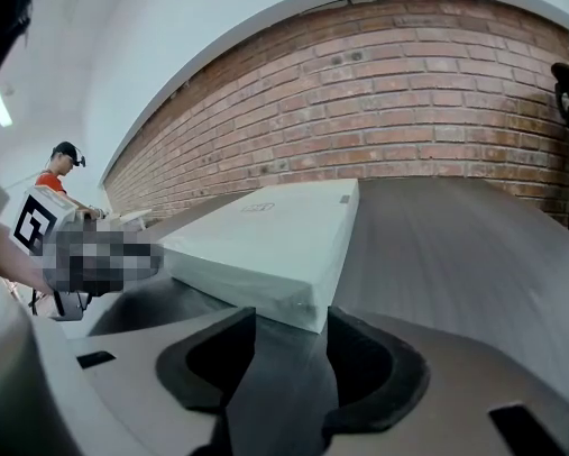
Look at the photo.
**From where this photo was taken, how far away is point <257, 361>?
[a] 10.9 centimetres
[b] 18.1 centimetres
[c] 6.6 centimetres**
[a] 10.9 centimetres

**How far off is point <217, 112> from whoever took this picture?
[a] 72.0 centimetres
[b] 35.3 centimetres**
[a] 72.0 centimetres

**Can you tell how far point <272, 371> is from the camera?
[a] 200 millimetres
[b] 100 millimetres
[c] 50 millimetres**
[b] 100 millimetres

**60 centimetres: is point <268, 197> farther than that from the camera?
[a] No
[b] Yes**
[a] No

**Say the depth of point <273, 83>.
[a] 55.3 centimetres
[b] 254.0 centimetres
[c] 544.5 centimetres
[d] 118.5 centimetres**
[a] 55.3 centimetres

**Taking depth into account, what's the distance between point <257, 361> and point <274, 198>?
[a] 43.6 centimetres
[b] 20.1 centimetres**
[b] 20.1 centimetres

